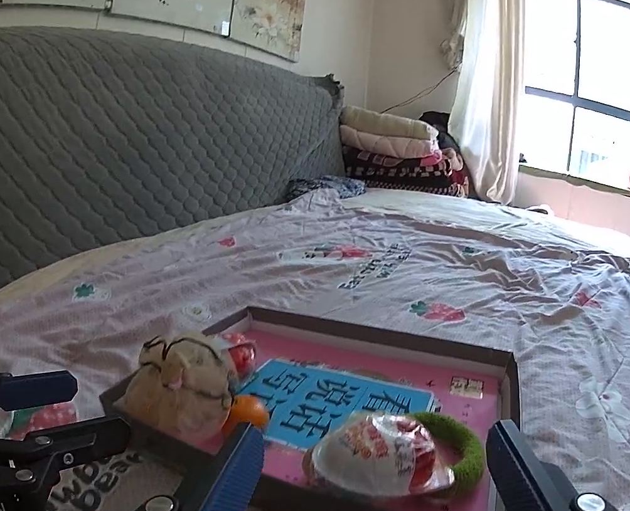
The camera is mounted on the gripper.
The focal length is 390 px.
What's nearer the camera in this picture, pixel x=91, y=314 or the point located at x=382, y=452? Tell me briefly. The point located at x=382, y=452 is nearer the lens.
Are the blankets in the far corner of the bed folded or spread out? Folded and stacked
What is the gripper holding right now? The gripper isn't holding anything.
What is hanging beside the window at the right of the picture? A light-coloured curtain
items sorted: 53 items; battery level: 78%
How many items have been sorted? 53 items
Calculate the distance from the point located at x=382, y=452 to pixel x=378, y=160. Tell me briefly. Approximately 195.4 centimetres.
